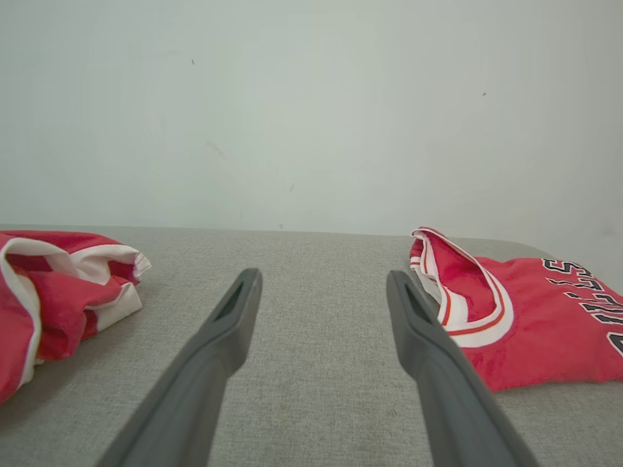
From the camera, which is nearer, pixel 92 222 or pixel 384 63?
pixel 384 63

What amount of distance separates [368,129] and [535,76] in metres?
0.320

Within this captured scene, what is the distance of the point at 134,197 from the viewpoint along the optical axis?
736 mm

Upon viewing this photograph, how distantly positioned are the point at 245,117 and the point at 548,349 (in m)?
0.607

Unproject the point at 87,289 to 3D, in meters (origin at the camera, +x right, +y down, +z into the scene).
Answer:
(-0.158, 0.040, 0.229)

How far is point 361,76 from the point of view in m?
0.591

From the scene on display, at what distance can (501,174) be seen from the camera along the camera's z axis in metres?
0.638

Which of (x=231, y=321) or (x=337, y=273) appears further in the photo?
(x=337, y=273)

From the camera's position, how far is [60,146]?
70.3 cm

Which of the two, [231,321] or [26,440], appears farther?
[26,440]

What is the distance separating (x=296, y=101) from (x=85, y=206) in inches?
21.75

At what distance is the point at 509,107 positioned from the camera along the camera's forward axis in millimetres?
586

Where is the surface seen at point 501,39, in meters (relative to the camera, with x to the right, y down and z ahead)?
(0.337, -0.347, 0.542)

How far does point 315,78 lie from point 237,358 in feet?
2.000

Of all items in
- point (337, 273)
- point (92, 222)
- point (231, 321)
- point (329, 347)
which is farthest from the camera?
point (92, 222)

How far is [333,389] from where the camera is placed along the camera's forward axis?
21.5 centimetres

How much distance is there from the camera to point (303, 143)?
651 mm

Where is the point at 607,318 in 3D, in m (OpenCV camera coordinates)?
(0.239, 0.069, 0.241)

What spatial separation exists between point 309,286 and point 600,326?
0.245m

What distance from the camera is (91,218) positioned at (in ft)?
2.513

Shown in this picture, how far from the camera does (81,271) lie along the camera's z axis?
0.245m

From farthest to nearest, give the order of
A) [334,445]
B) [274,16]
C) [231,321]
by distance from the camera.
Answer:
[274,16] > [334,445] > [231,321]

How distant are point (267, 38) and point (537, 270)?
1.866ft
